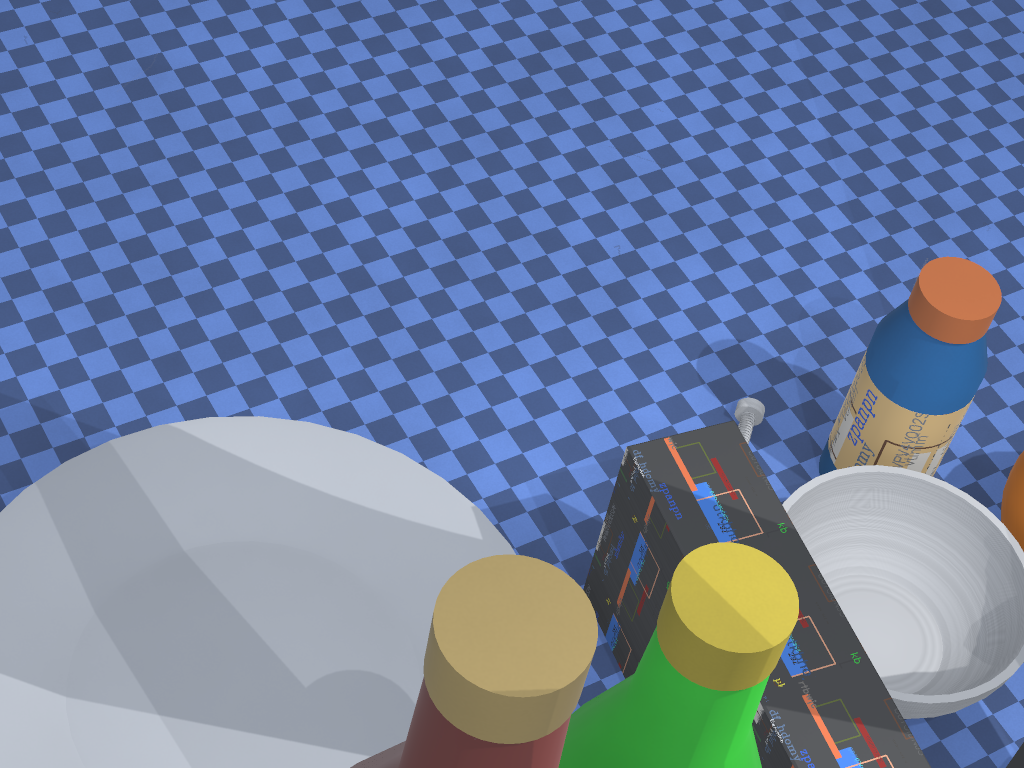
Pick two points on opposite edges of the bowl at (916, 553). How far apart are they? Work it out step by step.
Actual size ≈ 9.7 cm
Endpoints: (867, 466), (995, 690)
Apparent size = √((995 - 867)² + (690 - 466)²) = 258 px
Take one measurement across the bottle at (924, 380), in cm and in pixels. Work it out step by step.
Actual size ≈ 4.2 cm
Endpoints: (864, 354), (970, 401)
Apparent size = √((970 - 864)² + (401 - 354)²) = 116 px
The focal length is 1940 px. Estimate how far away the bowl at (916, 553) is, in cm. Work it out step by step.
Distance = focal length × actual size / apparent size = 1940 × 9.7 / 258 = 72.9 cm
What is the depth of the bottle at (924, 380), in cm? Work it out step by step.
Distance = focal length × actual size / apparent size = 1940 × 4.2 / 116 = 70.2 cm
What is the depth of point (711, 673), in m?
0.443
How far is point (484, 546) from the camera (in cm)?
70.2
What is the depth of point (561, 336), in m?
0.794
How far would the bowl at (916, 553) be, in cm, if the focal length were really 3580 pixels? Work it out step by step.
Distance = focal length × actual size / apparent size = 3580 × 9.7 / 258 = 134.6 cm
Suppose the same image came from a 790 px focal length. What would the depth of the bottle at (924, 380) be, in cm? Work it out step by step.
Distance = focal length × actual size / apparent size = 790 × 4.2 / 116 = 28.6 cm
